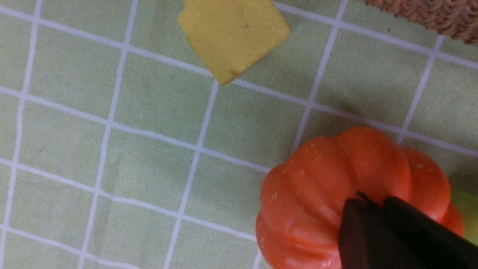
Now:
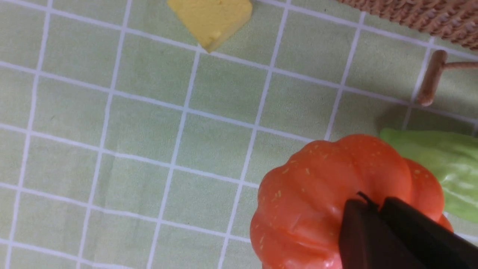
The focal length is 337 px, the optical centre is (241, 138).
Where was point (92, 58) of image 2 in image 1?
[87, 82]
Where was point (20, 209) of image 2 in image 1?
[7, 250]
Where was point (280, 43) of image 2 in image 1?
[324, 72]
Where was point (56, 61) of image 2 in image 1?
[44, 84]
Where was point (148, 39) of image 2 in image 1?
[156, 61]
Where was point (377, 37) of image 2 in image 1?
[458, 69]
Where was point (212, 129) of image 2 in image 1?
[231, 175]
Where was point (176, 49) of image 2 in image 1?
[189, 74]
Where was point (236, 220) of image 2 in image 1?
out of view
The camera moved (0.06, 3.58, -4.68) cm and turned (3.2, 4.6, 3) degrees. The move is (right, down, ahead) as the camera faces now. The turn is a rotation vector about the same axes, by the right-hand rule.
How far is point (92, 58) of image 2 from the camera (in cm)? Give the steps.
Same point in image 1: (87, 82)
Lens distortion: small
Corrected for the turn = (87, 82) rotated by (-3.2, -4.6, -3) degrees = (52, 108)
Disparity in y = 108 - 58 = 50 px
Pixels from centre = 108 - 138 = -30 px
Depth = (focal length * move down - pixels from centre * move ahead) / disparity = (337 * 3.58 - (-30) * (-4.68)) / 50 = (1206.46 - 140.4) / 50 = 1066.06 / 50 = 21.3 cm
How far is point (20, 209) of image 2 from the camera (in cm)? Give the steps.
Same point in image 1: (7, 250)
Lens distortion: small
Corrected for the turn = (7, 250) rotated by (-3.2, -4.6, -3) degrees = (-34, 293)
Disparity in y = 293 - 209 = 84 px
Pixels from centre = 293 - 138 = 155 px
Depth = (focal length * move down - pixels from centre * move ahead) / disparity = (337 * 3.58 - 155 * (-4.68)) / 84 = (1206.46 - (-725.4)) / 84 = 1931.86 / 84 = 23.0 cm
